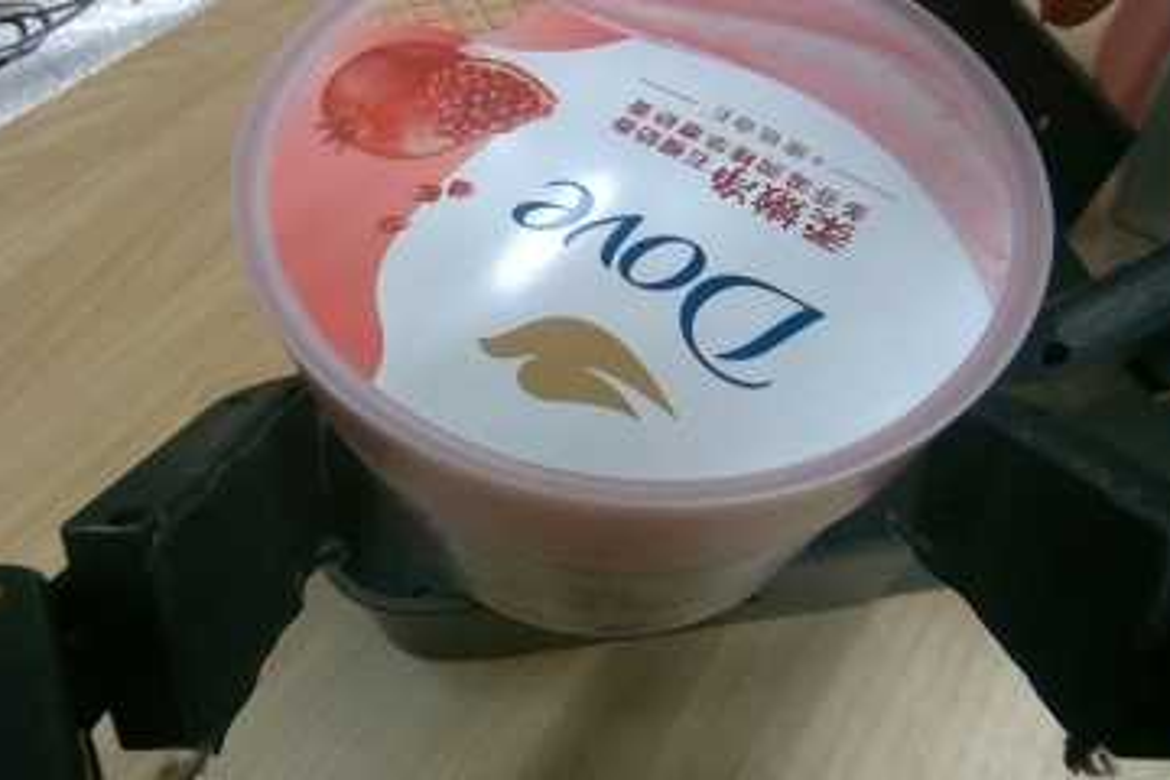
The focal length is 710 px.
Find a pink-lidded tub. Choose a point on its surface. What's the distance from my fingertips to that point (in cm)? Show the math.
Where the fingertips would meet: pixel (620, 430), depth ≈ 11.2 cm
Pink-lidded tub: pixel (645, 235), depth ≈ 7.1 cm
Forward = object depth − fingertip depth = 7.1 − 11.2 = -4.1 cm
Right of the fingertips ≈ -0.1 cm
Down from the fingertips ≈ -2.2 cm
Straight-line distance = √(forward² + right² + down²) = √((-4.1)² + (-0.1)² + (-2.2)²) = 4.7 cm
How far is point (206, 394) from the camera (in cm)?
21.4
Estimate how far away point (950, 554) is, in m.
0.08
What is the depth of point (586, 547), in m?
0.07
